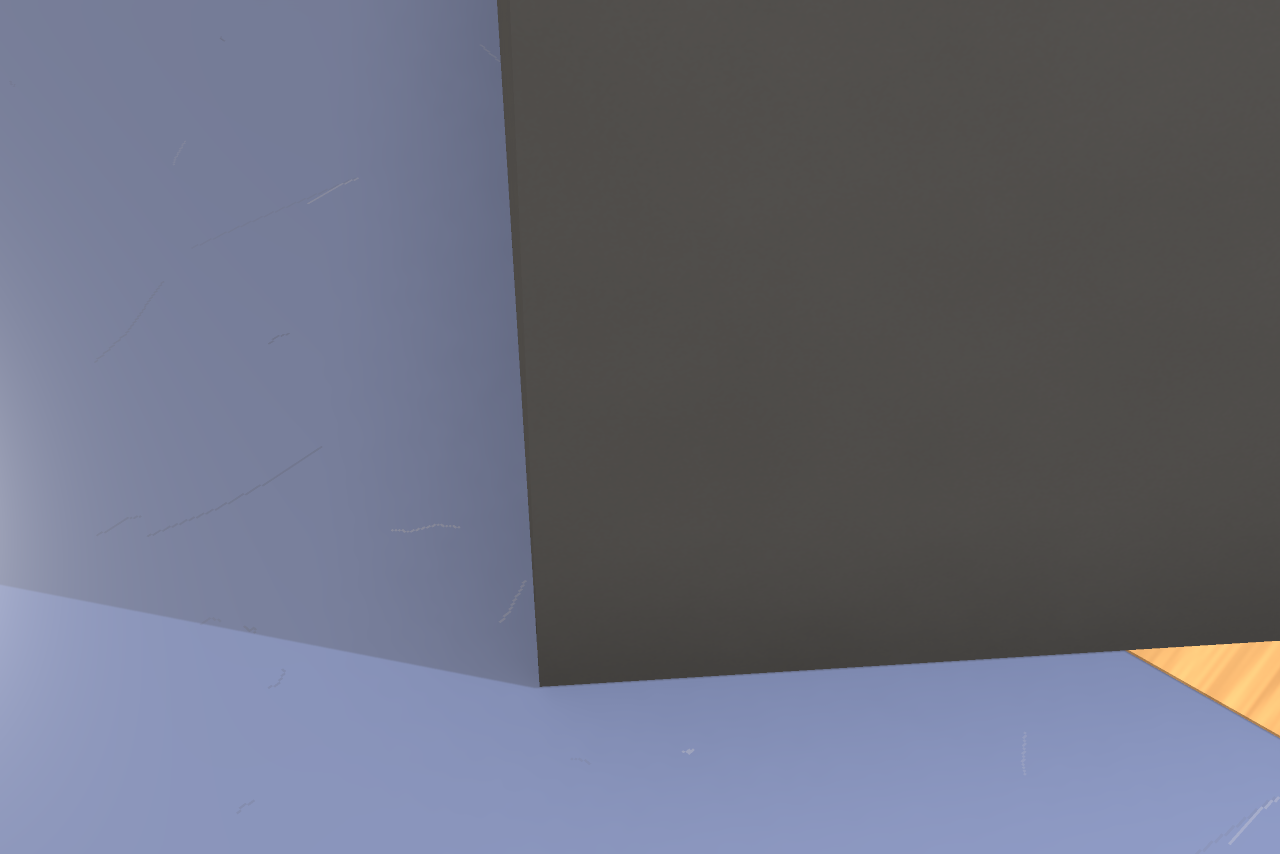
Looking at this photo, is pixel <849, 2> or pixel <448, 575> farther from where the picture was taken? pixel <448, 575>
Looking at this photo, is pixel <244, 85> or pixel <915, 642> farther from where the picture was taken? pixel <244, 85>
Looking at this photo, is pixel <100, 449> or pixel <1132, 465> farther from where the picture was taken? pixel <100, 449>
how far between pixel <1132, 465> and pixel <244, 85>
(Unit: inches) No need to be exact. 9
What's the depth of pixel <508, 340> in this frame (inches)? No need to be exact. 16
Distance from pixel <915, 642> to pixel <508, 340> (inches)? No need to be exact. 4
